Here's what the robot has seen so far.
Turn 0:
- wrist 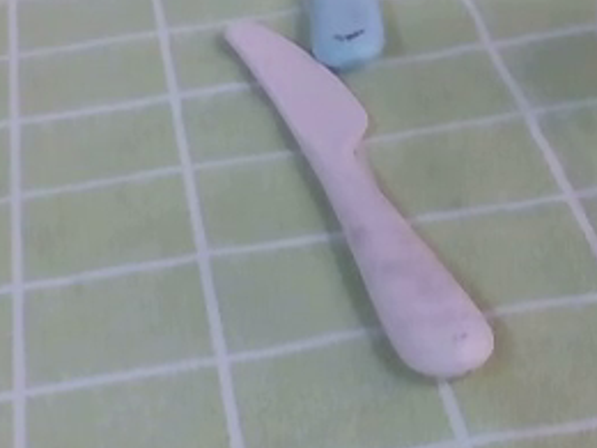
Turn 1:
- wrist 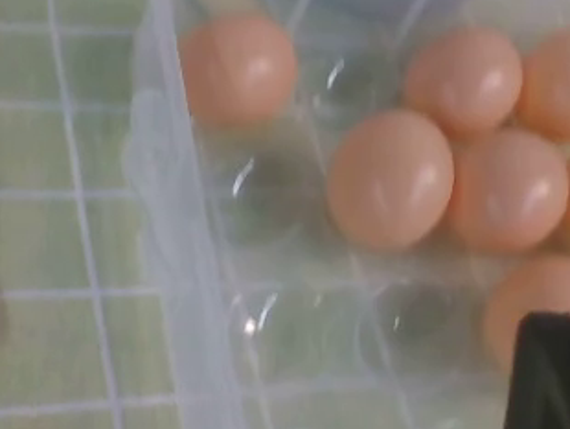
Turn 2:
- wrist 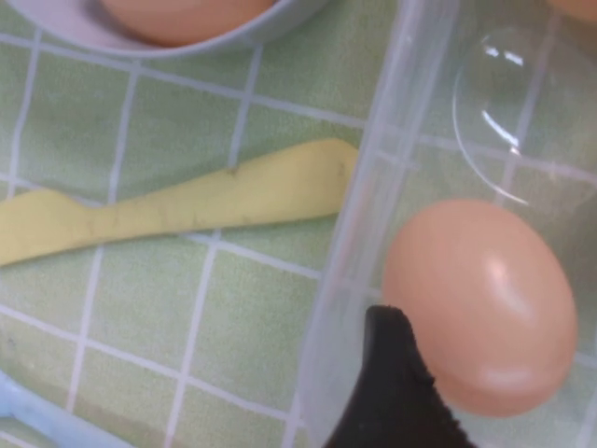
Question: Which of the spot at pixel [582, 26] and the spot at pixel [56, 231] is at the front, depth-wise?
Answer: The spot at pixel [582, 26]

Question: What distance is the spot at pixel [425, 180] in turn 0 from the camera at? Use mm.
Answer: 373 millimeters

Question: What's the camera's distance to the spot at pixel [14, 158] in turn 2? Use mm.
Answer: 208 millimeters

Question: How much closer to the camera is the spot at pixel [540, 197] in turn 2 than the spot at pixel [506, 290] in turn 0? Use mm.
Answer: 179 millimeters

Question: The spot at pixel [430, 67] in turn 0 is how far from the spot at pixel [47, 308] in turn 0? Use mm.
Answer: 141 millimeters

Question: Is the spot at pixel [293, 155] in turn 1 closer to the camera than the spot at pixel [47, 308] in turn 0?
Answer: No

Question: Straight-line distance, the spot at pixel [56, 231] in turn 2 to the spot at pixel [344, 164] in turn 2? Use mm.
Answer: 106 millimeters

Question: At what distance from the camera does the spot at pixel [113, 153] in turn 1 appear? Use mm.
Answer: 394 millimeters

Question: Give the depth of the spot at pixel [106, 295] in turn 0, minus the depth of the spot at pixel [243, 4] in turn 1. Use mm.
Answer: -71 millimeters

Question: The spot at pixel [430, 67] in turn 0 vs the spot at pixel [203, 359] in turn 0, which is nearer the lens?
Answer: The spot at pixel [203, 359] in turn 0

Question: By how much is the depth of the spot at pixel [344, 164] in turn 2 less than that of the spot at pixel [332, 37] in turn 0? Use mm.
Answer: 254 millimeters

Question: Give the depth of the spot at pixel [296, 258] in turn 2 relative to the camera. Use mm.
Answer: 180 millimeters

